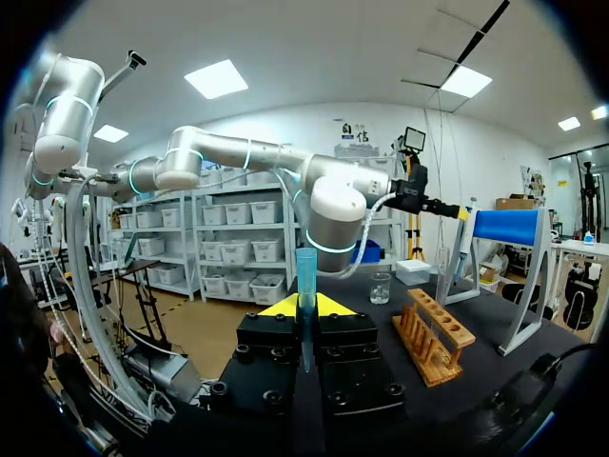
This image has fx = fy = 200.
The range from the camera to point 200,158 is 51 cm.
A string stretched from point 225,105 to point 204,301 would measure 267 cm.
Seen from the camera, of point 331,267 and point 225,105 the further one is point 225,105.
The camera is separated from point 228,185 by 212 cm.
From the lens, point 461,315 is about 36 cm away.
